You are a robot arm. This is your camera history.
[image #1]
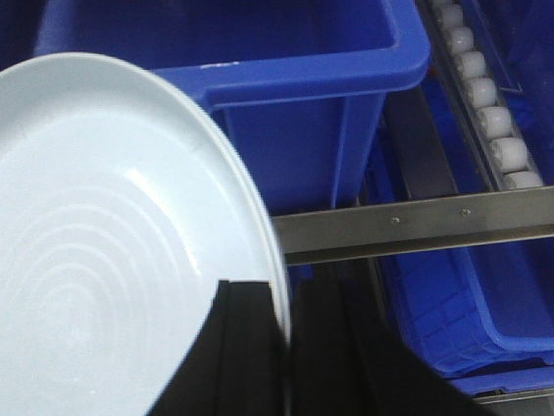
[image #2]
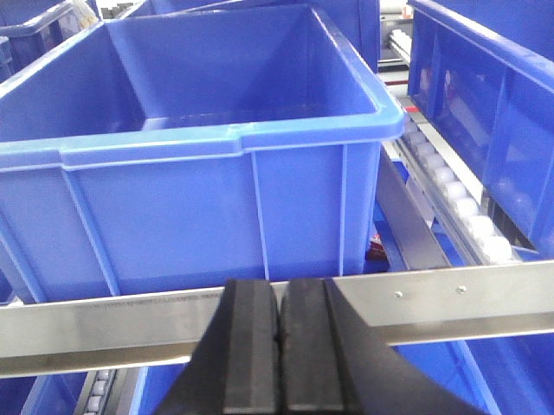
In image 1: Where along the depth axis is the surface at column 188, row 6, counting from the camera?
about 535 millimetres
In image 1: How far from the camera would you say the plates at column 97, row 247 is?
about 158 millimetres
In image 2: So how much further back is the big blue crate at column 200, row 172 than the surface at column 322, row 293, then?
about 211 millimetres
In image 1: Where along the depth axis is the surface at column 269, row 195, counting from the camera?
about 366 millimetres
